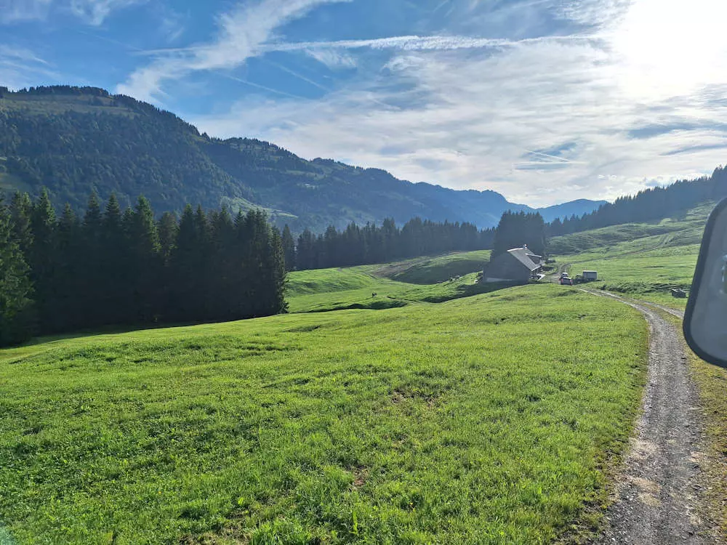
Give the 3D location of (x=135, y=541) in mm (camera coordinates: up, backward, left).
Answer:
(-5450, -7293, 4612)

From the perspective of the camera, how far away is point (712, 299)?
15.4 ft

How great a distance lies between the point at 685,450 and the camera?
9.77m

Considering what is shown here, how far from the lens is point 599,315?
32.5m

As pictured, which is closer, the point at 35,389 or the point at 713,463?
the point at 713,463

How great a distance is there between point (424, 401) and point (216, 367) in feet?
40.3

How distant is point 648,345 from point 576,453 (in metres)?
16.4

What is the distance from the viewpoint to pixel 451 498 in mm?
8023

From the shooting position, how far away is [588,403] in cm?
1257

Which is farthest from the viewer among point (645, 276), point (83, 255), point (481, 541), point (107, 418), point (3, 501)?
point (645, 276)

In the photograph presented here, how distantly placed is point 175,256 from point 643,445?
68.2m

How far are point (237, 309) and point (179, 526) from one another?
201 ft

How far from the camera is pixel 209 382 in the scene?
16703mm

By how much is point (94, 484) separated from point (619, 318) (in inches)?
1407

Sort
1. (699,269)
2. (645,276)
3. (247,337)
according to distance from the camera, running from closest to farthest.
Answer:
(699,269), (247,337), (645,276)

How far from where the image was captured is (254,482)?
8891 mm

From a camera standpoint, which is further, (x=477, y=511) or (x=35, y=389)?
(x=35, y=389)

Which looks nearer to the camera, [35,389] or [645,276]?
[35,389]

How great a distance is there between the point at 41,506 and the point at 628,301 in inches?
2170

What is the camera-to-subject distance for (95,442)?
1139cm

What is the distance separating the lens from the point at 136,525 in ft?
25.8

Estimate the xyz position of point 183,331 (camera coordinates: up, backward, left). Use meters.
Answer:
(-6.88, -41.84, 20.89)

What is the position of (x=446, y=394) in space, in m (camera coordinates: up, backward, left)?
(-4.70, -13.82, -3.16)
